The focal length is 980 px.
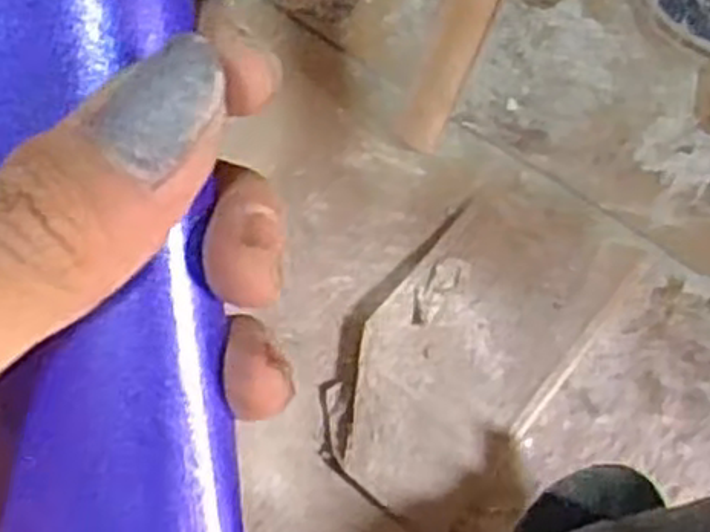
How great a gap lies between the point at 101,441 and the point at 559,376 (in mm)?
546

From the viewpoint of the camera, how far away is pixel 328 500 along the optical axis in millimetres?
641

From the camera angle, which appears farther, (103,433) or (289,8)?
(289,8)

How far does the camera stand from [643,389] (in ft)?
2.174

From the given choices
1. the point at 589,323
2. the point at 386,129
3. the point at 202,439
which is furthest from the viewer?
the point at 386,129

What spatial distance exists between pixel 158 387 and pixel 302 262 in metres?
0.571

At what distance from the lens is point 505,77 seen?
0.745 meters

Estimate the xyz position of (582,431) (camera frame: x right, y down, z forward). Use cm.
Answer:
(15.1, 10.8, 65.3)

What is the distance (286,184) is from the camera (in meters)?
0.736

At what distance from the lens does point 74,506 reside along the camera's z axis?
154mm

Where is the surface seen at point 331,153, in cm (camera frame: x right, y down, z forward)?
(-1.7, -8.6, 74.0)

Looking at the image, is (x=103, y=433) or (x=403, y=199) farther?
(x=403, y=199)

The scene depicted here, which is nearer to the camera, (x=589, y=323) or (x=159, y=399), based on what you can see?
(x=159, y=399)

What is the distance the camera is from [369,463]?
2.118 ft

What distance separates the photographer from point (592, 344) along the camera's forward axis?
67.4 centimetres

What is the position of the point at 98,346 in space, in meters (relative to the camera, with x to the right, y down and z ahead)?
(-0.037, 0.011, 0.148)

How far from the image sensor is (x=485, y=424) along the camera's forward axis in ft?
2.138

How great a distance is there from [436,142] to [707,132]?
206mm

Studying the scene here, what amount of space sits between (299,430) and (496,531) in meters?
0.142

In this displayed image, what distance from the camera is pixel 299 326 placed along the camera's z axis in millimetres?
694

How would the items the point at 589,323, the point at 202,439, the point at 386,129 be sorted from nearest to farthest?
the point at 202,439
the point at 589,323
the point at 386,129

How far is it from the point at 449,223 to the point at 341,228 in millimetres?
79

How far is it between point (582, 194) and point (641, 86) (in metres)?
0.110
